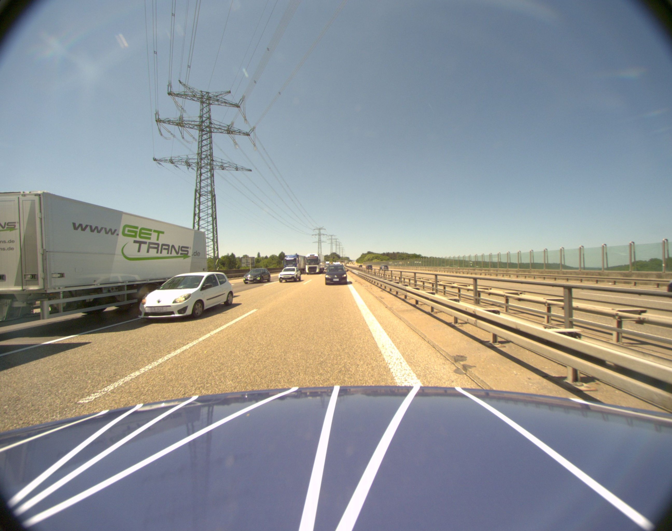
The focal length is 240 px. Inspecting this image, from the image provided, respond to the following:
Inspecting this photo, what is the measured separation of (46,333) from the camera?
22.4 ft

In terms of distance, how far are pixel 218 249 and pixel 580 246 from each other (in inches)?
3238

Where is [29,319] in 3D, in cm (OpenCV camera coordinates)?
(-845, 140, 647)

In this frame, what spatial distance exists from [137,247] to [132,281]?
1.26 metres

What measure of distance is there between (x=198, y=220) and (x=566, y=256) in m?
85.4

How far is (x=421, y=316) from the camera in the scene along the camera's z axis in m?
6.92

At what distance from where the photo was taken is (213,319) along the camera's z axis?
7.95 m

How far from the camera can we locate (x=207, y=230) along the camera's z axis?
247 feet

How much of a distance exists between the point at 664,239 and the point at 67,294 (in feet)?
111

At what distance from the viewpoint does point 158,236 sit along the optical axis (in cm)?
964

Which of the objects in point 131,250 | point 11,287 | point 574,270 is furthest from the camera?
point 574,270

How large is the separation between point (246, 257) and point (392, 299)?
39.1m

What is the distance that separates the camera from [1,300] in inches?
250

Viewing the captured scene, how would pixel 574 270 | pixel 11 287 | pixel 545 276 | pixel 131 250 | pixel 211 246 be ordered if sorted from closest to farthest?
pixel 11 287, pixel 131 250, pixel 574 270, pixel 545 276, pixel 211 246

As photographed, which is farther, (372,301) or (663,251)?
(663,251)

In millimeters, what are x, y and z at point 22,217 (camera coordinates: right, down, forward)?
(-7660, -1233, 5741)

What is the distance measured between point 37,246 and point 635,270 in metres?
34.6

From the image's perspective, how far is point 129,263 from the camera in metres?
8.25

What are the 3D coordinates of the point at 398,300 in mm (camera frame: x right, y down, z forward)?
(2539, 1345, 9747)

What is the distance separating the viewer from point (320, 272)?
44.2 metres

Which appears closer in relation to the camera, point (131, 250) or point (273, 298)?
point (131, 250)

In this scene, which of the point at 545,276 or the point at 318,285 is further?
the point at 545,276

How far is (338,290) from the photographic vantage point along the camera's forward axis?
15.5m
